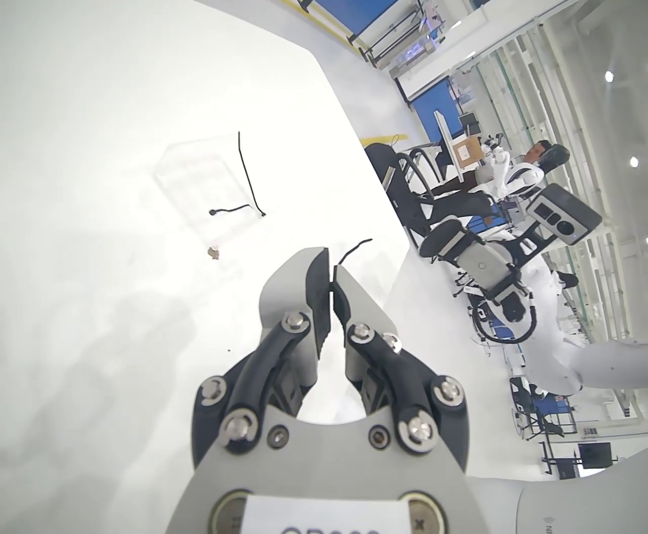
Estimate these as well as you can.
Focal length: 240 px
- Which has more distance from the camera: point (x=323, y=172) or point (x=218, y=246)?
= point (x=323, y=172)
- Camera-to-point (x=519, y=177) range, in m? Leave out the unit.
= 2.03
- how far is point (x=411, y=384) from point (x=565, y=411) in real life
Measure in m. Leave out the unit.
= 6.30
